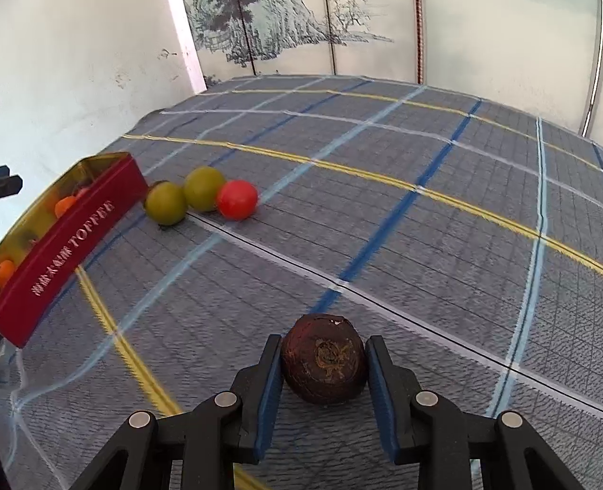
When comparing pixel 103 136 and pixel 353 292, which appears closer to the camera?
pixel 353 292

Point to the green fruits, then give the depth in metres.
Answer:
(165, 203), 0.214 metres

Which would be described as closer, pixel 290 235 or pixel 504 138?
pixel 290 235

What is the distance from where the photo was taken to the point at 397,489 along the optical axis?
8.1 centimetres

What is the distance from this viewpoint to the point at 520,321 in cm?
12.2

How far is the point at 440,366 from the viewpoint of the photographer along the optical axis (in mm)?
116

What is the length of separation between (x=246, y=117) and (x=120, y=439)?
434 mm

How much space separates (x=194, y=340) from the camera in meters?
0.151

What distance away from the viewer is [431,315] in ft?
0.450

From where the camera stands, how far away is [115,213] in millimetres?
262

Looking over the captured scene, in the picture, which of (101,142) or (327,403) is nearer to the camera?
(327,403)

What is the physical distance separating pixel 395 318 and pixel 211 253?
0.427 ft

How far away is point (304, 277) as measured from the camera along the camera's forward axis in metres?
0.170

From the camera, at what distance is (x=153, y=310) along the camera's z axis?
172 mm

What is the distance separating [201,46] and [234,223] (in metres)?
1.780

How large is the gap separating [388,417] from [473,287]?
0.358 feet

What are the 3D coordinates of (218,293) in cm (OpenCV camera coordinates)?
(-5.1, 2.9, 17.3)

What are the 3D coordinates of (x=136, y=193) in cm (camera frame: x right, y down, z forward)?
(-18.2, -5.9, 28.4)
